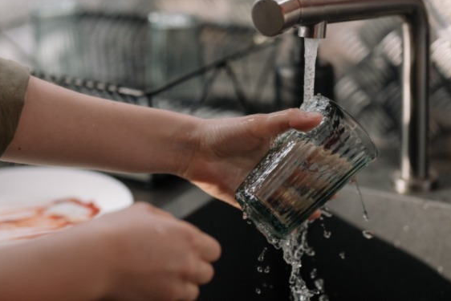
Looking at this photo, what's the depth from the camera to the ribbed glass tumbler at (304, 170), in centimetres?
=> 67.0
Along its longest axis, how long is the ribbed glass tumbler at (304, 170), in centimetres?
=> 9.0
